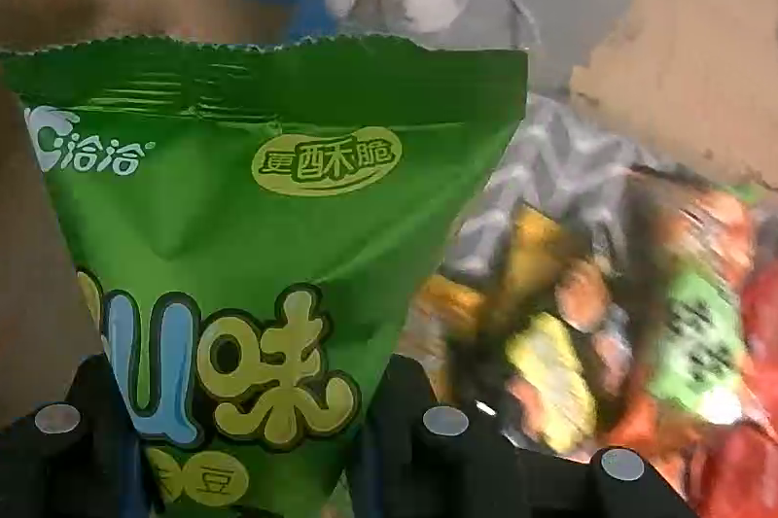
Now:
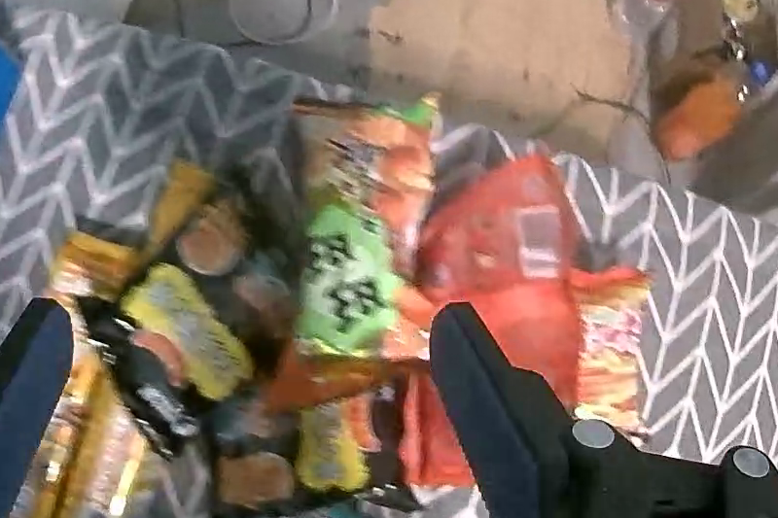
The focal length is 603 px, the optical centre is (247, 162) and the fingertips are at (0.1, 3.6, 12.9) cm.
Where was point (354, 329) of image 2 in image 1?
[706, 390]
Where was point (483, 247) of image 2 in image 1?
out of view
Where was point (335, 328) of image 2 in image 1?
[689, 388]
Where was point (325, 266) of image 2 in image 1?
[685, 329]
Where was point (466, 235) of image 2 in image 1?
[777, 311]
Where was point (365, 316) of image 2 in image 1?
[717, 378]
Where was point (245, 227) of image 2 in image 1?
[604, 284]
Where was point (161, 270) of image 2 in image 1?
[542, 320]
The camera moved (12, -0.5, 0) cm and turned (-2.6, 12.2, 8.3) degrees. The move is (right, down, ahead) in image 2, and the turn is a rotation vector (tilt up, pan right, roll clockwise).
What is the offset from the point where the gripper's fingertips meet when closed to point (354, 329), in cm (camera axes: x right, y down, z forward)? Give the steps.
In image 1: (706, 390)
Lens distortion: too large to triangulate
Depth by eye ≈ 23.1 cm
Right of the camera ≈ 4.3 cm
Down from the camera ≈ 6.7 cm
Offset = (right, down, depth) - fingertips = (4.3, 6.7, 23.1) - (0.1, 3.6, 12.9) = (4.2, 3.1, 10.2) cm
Would the fingertips close on that exact spot? no
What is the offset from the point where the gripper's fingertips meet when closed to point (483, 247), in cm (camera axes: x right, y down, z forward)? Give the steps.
In image 1: out of view, so can't triangulate
Depth by eye ≈ 24.6 cm
Right of the camera ≈ 10.3 cm
Down from the camera ≈ 3.7 cm
Offset = (right, down, depth) - fingertips = (10.3, 3.7, 24.6) - (0.1, 3.6, 12.9) = (10.2, 0.1, 11.7) cm
Would the fingertips close on that exact spot? no
